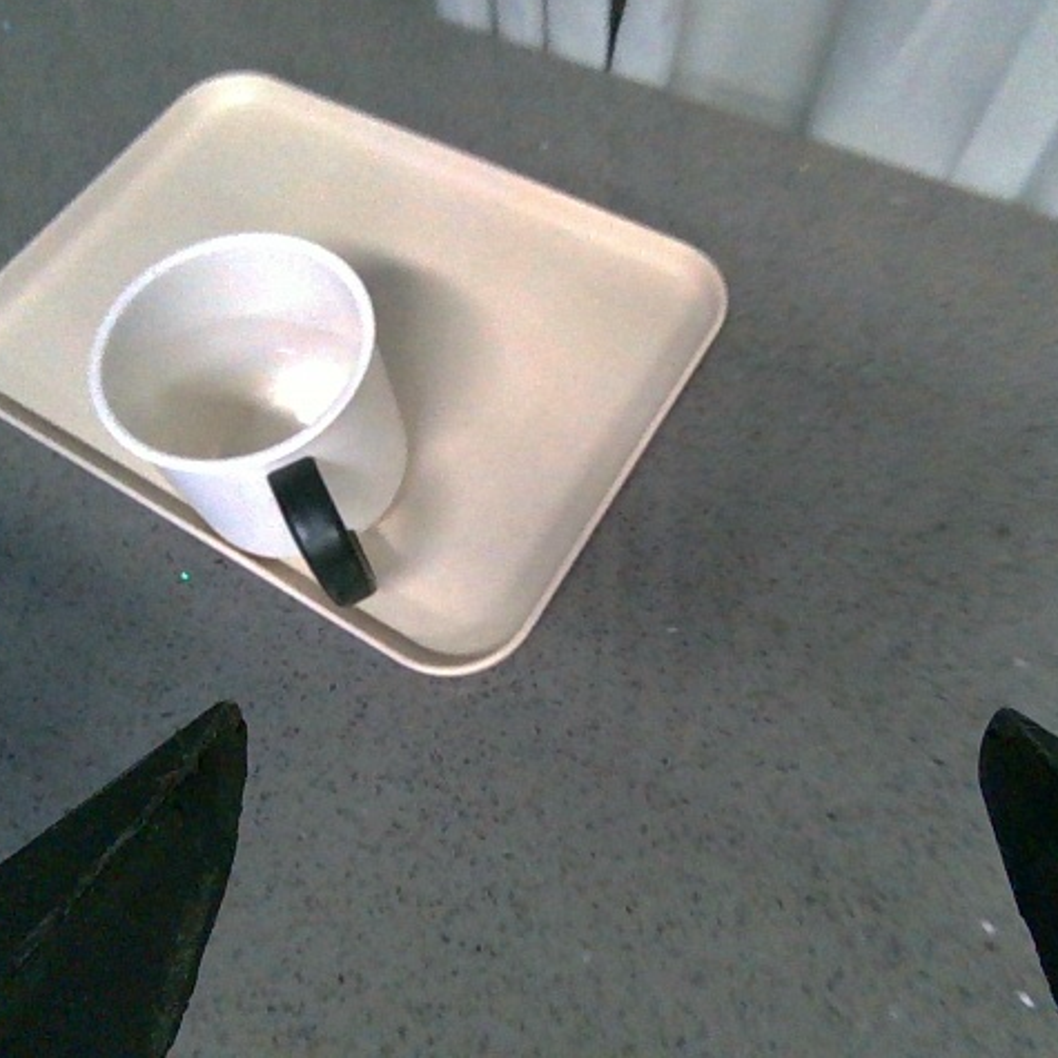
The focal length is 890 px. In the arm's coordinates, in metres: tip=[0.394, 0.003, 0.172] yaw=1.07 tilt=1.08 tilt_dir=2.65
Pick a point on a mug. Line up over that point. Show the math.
Mug: pixel (237, 377)
Where the gripper would land: (566, 959)
Offset right in the image ~ -0.136 m
Offset up in the image ~ 0.211 m
Image right, in the arm's axes = (cos(yaw), sin(yaw)) = (cos(1.07), sin(1.07)) = (0.480, 0.877)
Image up, in the arm's axes = (-sin(yaw), cos(yaw)) = (-0.877, 0.480)
Move = offset right * image right + offset up * image up = -0.136 * (0.480, 0.877) + 0.211 * (-0.877, 0.480) = (-0.250, -0.018) m
Target = tip + move = (0.394, 0.003) + (-0.250, -0.018) = (0.144, -0.015) m
Distance to move = sqrt((-0.250)**2 + (-0.018)**2) = 0.251 m
Lined up before moving (within 0.02 m)? 0.251 >= 0.02, so no
